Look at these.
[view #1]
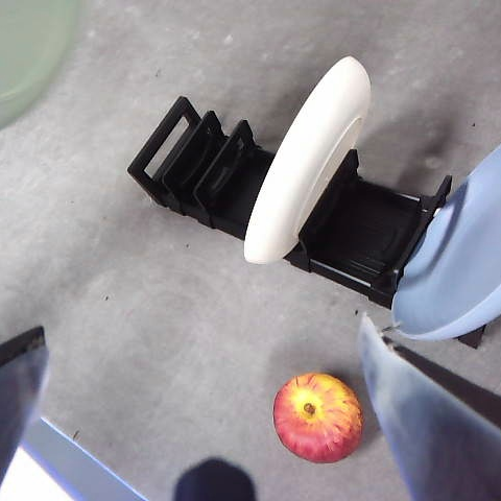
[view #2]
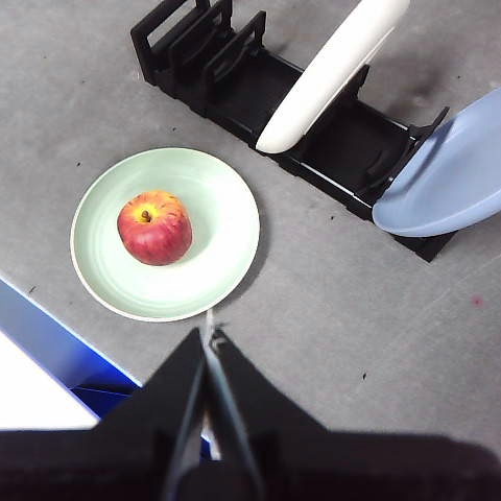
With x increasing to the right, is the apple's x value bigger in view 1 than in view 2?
Yes
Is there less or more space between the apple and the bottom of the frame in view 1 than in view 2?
Less
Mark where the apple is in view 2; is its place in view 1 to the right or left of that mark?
Right
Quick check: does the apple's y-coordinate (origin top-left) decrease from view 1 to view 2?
Yes
